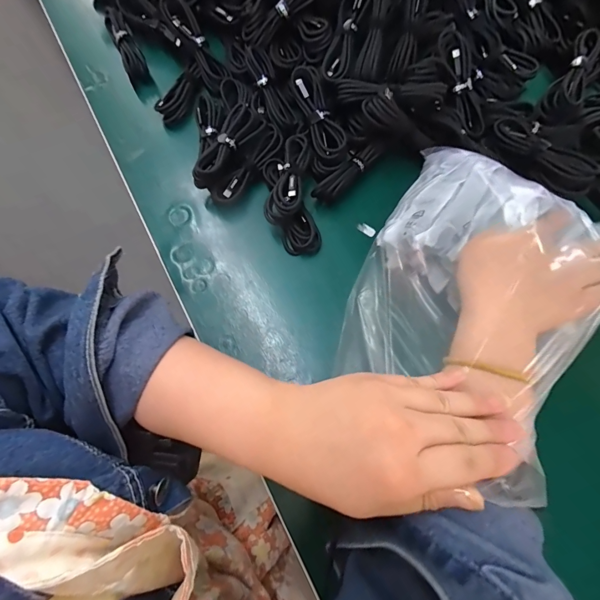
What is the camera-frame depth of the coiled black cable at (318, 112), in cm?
38.1
